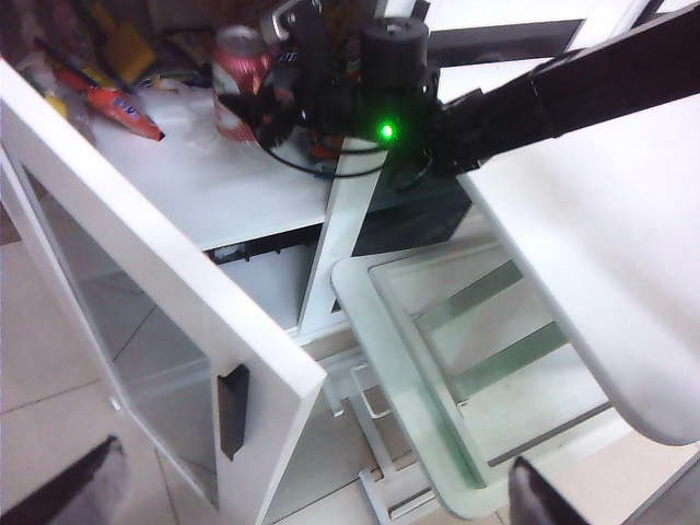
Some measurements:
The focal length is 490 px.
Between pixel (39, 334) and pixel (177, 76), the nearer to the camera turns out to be pixel (177, 76).
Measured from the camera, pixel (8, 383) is 1017 millimetres away.
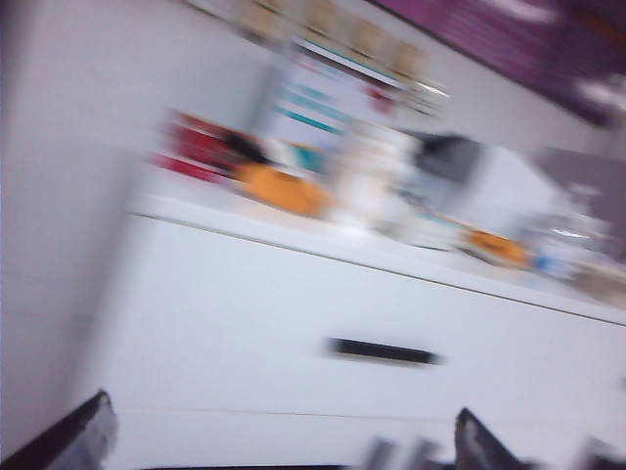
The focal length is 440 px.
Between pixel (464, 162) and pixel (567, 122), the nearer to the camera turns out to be pixel (464, 162).
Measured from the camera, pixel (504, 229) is 808 millimetres away.
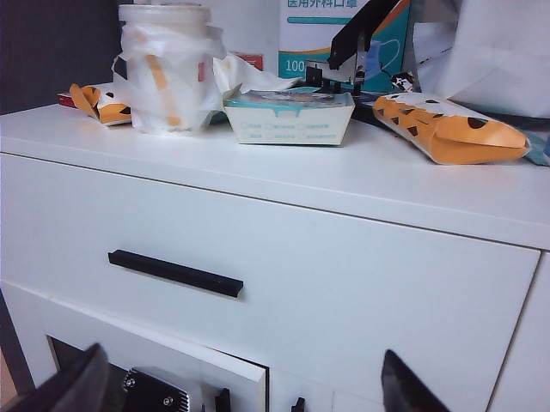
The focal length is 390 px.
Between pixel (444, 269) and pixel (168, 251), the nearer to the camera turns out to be pixel (444, 269).
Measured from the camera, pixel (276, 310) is 367 millimetres away.
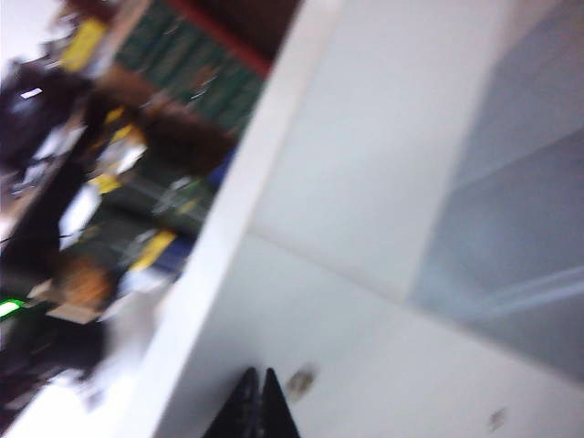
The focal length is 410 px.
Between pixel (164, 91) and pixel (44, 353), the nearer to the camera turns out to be pixel (44, 353).
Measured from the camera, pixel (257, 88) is 1399 millimetres away.
